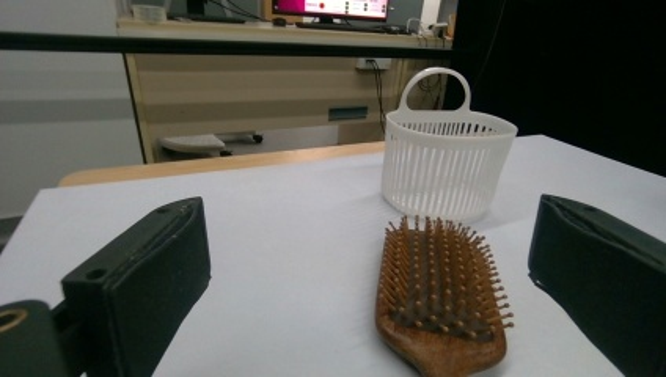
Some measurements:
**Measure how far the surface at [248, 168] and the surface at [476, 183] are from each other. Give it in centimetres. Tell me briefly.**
Straight line: 27.1 centimeters.

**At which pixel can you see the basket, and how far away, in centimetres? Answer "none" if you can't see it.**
[446, 154], 31.3 centimeters

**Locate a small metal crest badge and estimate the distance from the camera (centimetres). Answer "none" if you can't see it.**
none

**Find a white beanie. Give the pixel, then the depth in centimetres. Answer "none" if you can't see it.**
none

